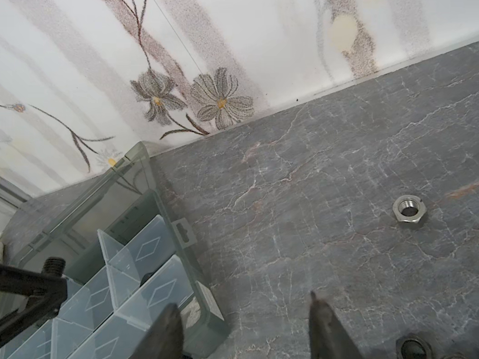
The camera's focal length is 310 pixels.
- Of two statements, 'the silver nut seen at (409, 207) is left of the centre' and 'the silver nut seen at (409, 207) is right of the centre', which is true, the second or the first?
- the second
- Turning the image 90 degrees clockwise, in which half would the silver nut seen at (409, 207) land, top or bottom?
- bottom
